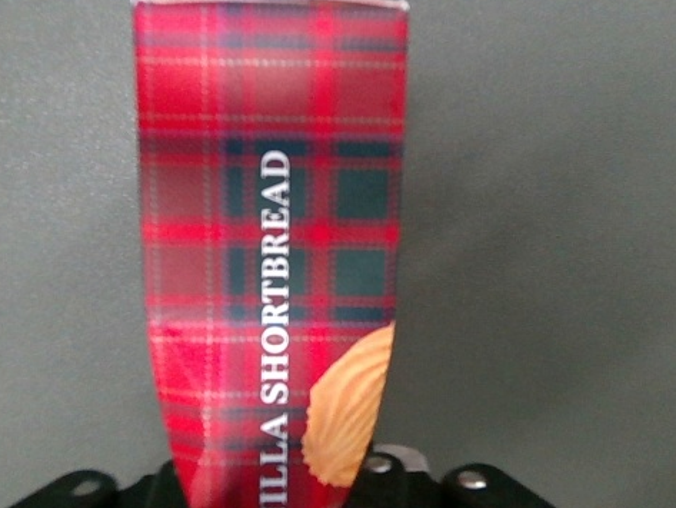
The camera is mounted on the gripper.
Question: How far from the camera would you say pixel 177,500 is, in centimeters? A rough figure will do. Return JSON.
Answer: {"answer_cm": 11}

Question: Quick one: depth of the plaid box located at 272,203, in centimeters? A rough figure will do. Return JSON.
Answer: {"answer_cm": 8}

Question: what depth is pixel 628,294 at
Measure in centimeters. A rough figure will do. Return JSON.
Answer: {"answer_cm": 20}

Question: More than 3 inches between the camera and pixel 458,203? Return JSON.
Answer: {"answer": true}

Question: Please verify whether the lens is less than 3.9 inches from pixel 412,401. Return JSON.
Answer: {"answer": false}

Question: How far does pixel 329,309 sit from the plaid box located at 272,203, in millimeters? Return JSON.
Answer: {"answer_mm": 18}

